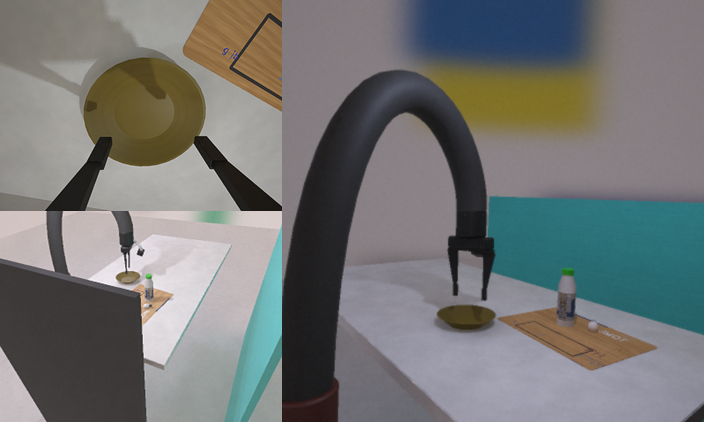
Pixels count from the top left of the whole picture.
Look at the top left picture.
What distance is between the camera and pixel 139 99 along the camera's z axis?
0.155m

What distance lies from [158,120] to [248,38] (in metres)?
0.138

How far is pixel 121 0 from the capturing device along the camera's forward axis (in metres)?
0.120

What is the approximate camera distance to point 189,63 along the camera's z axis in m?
0.145

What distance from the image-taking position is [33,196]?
0.222 metres

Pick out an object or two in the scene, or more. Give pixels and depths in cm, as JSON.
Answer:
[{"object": "plate", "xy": [145, 111], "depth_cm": 16.2}]

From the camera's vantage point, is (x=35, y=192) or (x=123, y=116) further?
(x=35, y=192)

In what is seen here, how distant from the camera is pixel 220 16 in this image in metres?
0.127

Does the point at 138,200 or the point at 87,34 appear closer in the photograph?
the point at 87,34

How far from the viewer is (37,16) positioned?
0.403 feet

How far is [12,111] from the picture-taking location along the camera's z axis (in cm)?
15.9

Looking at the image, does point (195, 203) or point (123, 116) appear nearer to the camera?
point (123, 116)

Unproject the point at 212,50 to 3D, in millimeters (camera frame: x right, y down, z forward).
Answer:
(81, -63, 139)

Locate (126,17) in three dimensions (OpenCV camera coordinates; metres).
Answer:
(-0.014, -0.090, 0.126)

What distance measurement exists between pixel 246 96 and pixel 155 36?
14.4cm

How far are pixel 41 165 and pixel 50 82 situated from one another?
141 millimetres

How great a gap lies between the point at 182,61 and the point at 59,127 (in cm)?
18.4

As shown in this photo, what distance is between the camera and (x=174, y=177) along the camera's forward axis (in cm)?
21.7
